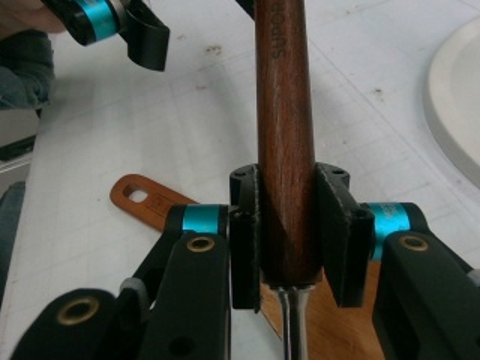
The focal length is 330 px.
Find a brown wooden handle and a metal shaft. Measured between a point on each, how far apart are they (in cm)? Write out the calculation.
Brown wooden handle: pixel (291, 266), depth ≈ 8.2 cm
Metal shaft: pixel (291, 294), depth ≈ 8.4 cm
Offset in the image plane ≈ 0.8 cm
Depth offset = 8.4 - 8.2 = 0.2 cm
Distance = √(offset in the image plane² + depth offset²) = √(0.8² + 0.2²) = 0.8 cm
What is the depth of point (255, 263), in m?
0.07
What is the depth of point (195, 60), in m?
0.30
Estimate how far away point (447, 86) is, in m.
0.20
